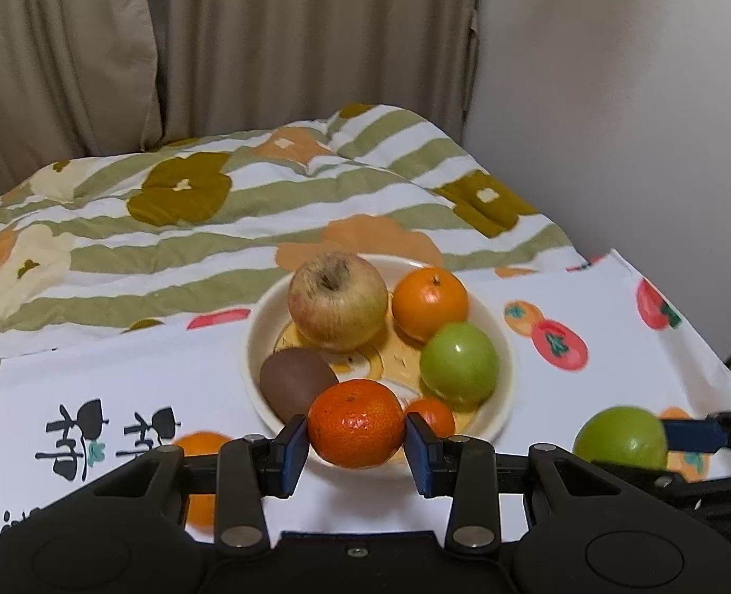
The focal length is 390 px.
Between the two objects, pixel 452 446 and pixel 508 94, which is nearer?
pixel 452 446

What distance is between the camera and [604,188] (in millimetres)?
842

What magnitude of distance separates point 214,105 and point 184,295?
0.782 meters

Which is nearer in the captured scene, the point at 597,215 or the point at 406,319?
the point at 406,319

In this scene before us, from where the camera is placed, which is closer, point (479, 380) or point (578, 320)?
point (479, 380)

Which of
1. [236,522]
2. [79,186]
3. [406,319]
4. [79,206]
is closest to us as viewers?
[236,522]

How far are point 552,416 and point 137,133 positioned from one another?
3.891ft

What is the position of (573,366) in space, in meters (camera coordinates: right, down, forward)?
(0.189, 0.059, 0.316)

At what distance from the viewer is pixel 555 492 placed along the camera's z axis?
7.1 centimetres

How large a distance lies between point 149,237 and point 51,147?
0.683m

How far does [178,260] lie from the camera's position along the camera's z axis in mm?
669

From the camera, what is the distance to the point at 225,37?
36.69 inches

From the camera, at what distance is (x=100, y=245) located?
66.0cm

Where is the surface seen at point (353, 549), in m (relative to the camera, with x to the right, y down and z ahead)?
(-0.002, 0.043, 0.058)

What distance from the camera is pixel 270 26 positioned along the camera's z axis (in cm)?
96.8

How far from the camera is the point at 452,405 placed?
26.9 centimetres

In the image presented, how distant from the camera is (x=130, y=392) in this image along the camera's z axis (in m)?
0.261

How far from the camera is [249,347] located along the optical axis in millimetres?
265

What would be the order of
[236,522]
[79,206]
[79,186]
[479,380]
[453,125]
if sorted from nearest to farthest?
[236,522], [479,380], [79,206], [79,186], [453,125]

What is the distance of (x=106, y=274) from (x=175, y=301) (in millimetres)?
179

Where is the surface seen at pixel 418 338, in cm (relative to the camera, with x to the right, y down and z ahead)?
(4.1, 3.1, 30.0)

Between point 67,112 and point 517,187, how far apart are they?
4.780 feet

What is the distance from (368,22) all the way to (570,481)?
4.435 ft
